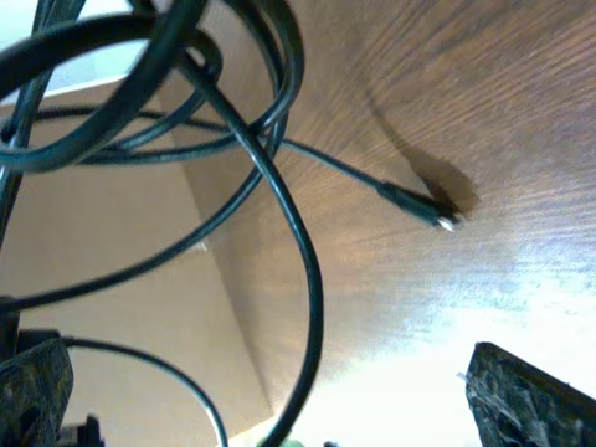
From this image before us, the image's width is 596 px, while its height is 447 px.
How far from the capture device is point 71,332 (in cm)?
77.2

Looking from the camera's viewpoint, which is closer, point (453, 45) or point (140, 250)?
point (453, 45)

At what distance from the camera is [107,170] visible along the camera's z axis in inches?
33.04

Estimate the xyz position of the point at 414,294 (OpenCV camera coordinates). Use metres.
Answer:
(0.071, 0.044, 0.254)

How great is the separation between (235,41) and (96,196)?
0.589 meters

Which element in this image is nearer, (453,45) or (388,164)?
(453,45)

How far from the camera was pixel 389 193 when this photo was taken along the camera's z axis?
0.236 meters

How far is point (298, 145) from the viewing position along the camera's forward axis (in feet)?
1.048

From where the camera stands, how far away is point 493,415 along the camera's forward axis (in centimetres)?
8.8

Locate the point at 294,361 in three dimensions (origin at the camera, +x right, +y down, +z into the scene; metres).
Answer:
(-0.005, 0.191, 0.556)

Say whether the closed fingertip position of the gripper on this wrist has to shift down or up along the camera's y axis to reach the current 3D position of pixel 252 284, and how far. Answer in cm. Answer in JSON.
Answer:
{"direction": "down", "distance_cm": 6.2}

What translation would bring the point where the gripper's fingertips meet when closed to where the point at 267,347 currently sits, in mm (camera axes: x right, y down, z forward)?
(-46, 175, 586)

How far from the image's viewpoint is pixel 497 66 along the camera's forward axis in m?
0.157

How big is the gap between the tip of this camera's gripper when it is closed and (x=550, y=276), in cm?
13.0

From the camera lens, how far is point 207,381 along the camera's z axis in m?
0.841

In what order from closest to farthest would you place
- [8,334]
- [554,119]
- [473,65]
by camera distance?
[554,119] → [473,65] → [8,334]

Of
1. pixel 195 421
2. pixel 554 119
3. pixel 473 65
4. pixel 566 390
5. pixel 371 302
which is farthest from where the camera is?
pixel 195 421

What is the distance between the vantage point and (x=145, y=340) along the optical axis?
0.814 metres

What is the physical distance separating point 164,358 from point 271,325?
33.6cm

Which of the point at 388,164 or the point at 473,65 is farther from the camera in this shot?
the point at 388,164

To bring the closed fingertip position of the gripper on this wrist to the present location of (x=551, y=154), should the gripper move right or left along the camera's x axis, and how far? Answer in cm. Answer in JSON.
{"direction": "right", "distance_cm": 9.8}

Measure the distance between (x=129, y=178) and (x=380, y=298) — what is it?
0.718m

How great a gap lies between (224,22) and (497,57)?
0.306 metres

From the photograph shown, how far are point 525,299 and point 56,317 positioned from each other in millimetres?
839

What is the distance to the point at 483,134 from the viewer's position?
17.2cm

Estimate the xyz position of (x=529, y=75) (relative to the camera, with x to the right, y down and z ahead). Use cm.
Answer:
(8.2, -5.3, 14.8)

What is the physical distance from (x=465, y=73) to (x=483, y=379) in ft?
0.416
